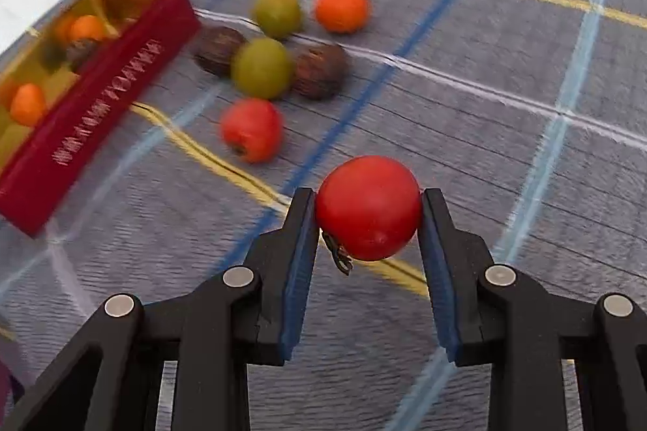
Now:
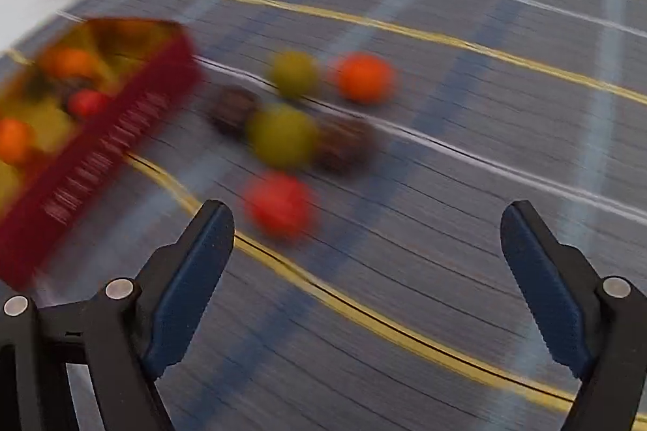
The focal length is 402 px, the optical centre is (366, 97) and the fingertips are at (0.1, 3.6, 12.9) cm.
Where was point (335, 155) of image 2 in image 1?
[308, 81]
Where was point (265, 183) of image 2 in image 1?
[243, 111]
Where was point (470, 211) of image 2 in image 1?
[443, 130]
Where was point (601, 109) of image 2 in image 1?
[591, 31]
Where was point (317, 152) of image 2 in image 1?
[291, 80]
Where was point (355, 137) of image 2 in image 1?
[327, 62]
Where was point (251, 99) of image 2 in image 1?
[234, 37]
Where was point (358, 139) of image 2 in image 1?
[330, 64]
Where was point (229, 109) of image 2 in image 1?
[214, 48]
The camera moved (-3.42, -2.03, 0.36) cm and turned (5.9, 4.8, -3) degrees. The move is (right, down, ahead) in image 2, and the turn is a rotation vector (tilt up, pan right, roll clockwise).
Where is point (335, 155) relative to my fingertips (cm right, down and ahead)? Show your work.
In image 1: (308, 81)
Lens distortion: small
Without the rotation = (308, 81) rotated by (-5.9, -4.8, 3) degrees = (273, 119)
Parallax in x = 273 - 335 = -62 px
Pixels from centre = 273 - 366 = -93 px
Depth = (focal length × move right - pixels from centre × move ahead) / parallax = (402 × (-3.42) - (-93) × 0.36) / (-62) = (-1374.84 - (-33.48)) / (-62) = -1341.36 / (-62) = 21.6 cm
Right of the camera = (x - centre x) × depth / focal length = (335 - 366) × 21.6 / 402 = -1.7 cm
Down from the camera = (y - centre y) × depth / focal length = (155 - 97) × 21.6 / 402 = 3.1 cm
From the fingertips = (right, down, depth) - fingertips = (-1.7, 3.1, 21.6) - (0.1, 3.6, 12.9) = (-1.8, -0.5, 8.7) cm
If I closed now, would that point be between the fingertips? no
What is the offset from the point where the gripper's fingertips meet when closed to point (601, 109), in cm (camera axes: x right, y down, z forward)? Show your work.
In image 1: (591, 31)
Lens distortion: too large to triangulate
Depth ≈ 24.5 cm
Right of the camera ≈ 16.3 cm
Down from the camera ≈ 0.8 cm
From the fingertips = (right, down, depth) - fingertips = (16.3, 0.8, 24.5) - (0.1, 3.6, 12.9) = (16.2, -2.8, 11.6) cm
If I closed now, would that point be between the fingertips? no
